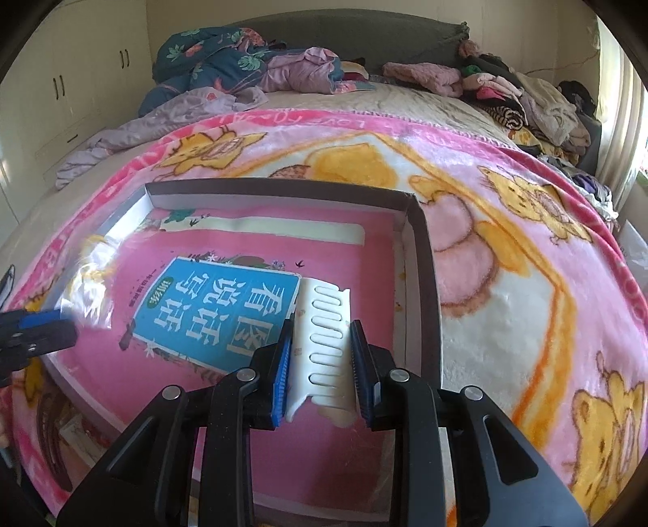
Estimate how far from the lens the white comb-like hair clip at [324, 349] is. Give it in centimeters. Just the number.

9.9

For my depth test, please say which of the pink cartoon blanket at [507, 226] and pixel [301, 339] is the farther object.

pink cartoon blanket at [507, 226]

If I'm looking through this camera, how far away is pixel [339, 373]? Give it in centimeters. Just the number.

9.2

camera to pixel [350, 193] longer than camera to pixel [406, 311]? True or false?

true

Please report the distance between the lens and pixel [120, 339]. Give it in centimeters. Just the number.

14.0

Distance of pixel [464, 312] from the lens? Give it in centimeters. Just the number.

16.0

Could you estimate how far pixel [450, 425] is from the camera? Give it in centimeters. Just the number.

6.2

